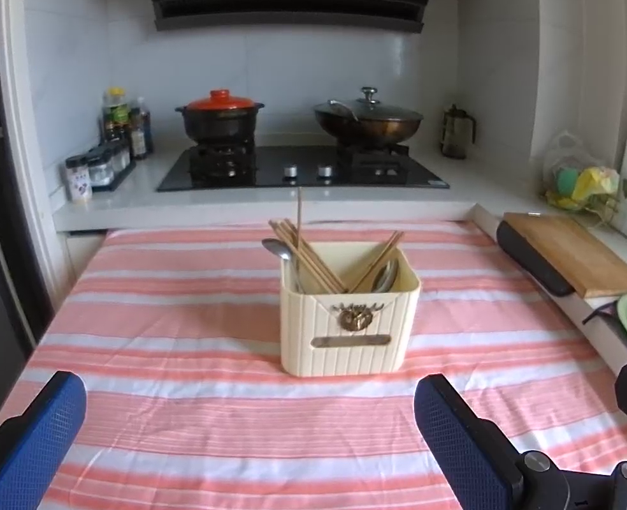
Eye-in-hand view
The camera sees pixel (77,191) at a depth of 82.3 cm.
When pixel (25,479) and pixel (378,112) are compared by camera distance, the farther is pixel (378,112).
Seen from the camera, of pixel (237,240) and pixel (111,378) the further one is pixel (237,240).
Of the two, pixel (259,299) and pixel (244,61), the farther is pixel (244,61).
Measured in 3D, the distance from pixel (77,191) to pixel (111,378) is 58.9 cm.
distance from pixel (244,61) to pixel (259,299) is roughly 95.8 cm
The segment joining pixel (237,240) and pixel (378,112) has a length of 54.0 cm.
